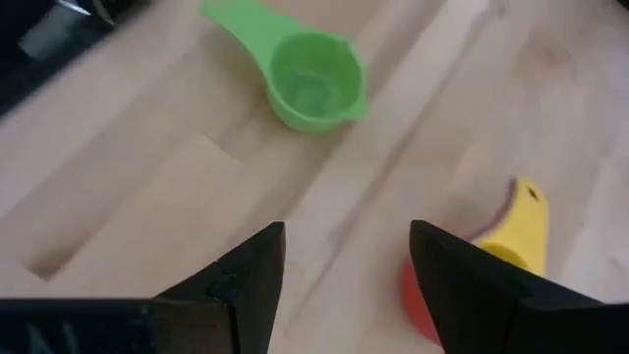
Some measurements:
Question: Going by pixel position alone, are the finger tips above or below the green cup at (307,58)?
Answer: In the photo, the finger tips are below the green cup at (307,58).

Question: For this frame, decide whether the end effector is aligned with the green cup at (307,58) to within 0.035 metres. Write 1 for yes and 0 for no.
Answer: 0

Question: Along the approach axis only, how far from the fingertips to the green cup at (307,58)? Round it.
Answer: 17 centimetres from the fingertips.

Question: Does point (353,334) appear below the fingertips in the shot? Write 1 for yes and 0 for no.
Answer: 1.

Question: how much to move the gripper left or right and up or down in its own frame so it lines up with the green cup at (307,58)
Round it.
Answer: The gripper should go 2 centimetres to the left and 6 centimetres up.

